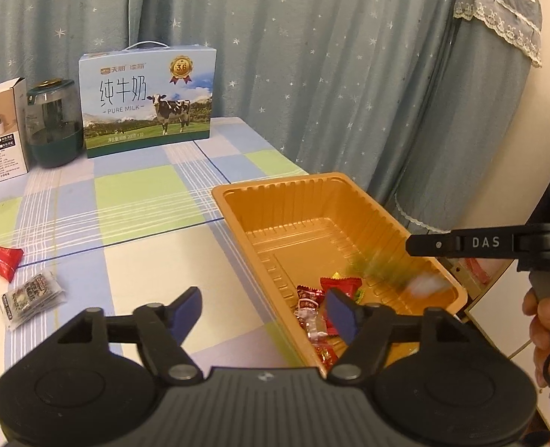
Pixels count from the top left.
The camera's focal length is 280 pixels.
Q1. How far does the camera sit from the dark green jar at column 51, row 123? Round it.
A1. approx. 37 centimetres

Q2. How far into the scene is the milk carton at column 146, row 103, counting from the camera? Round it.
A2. approx. 47 centimetres

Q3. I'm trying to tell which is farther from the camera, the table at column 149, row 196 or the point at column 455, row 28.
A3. the point at column 455, row 28

